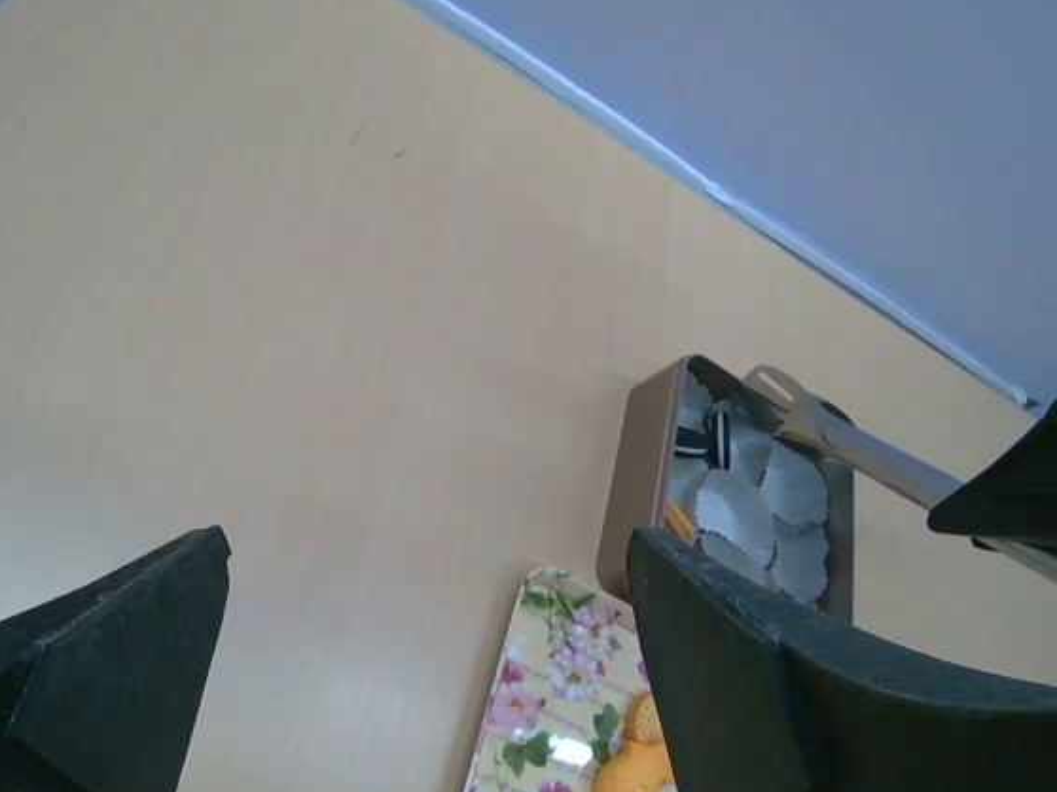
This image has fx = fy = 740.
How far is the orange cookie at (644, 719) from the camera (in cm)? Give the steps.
Real size ≈ 2.8 cm
Edges: (644, 694), (644, 741)
Apparent size = 741 − 694 = 47 px
Distance from the camera = focal length × real size / apparent size = 740 × 2.8 / 47 = 44.1 cm
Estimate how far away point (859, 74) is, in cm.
59.1
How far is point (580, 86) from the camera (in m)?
0.65
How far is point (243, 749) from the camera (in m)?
0.36
